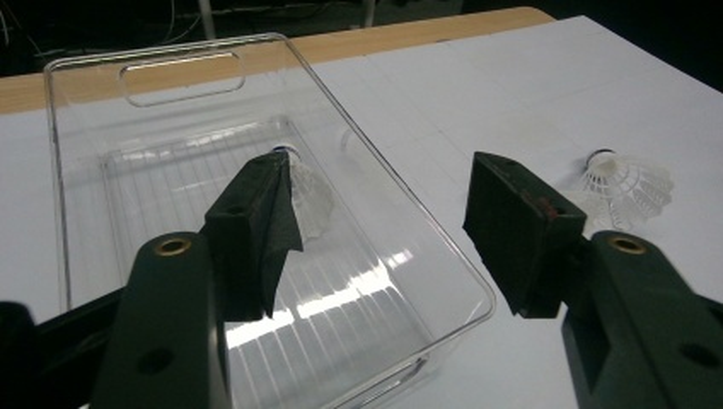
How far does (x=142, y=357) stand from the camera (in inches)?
2.02

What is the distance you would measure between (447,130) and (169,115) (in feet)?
0.837

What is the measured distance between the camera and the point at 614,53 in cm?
52.5

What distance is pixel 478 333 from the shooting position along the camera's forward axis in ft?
0.740

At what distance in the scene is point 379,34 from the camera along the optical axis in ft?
1.662

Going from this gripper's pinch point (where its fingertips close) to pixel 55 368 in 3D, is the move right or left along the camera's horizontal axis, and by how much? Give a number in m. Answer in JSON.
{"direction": "left", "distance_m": 0.056}

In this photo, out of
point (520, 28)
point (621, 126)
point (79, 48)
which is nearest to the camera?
point (621, 126)

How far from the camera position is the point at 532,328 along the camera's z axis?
232mm

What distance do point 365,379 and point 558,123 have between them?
1.093 feet

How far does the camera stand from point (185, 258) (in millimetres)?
71

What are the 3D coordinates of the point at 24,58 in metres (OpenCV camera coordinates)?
(-1.298, -0.563, 1.416)

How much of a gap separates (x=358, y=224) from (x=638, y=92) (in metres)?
0.423

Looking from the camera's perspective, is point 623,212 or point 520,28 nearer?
point 623,212

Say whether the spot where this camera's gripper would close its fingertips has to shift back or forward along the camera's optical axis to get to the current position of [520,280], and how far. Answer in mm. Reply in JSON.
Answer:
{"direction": "back", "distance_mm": 21}

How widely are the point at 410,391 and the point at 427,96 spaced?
0.293 m

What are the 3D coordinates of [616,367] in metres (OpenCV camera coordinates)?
(0.041, 0.026, 0.059)

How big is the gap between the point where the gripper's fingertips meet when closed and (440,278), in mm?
95

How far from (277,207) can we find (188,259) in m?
0.032

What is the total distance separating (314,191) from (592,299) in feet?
0.739

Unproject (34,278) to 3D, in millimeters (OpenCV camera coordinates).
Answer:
(-192, 43, 215)

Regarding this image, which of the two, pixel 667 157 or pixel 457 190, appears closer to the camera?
pixel 457 190

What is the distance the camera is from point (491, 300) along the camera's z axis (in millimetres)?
155

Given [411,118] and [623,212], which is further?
[411,118]

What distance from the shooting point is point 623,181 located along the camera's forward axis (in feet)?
1.020

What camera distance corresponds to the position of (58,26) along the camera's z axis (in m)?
1.453

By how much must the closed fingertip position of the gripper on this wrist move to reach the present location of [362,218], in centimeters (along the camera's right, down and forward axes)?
(-0.5, 1.5, 16.6)

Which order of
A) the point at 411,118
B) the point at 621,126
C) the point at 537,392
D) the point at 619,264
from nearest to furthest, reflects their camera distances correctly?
the point at 619,264, the point at 537,392, the point at 411,118, the point at 621,126
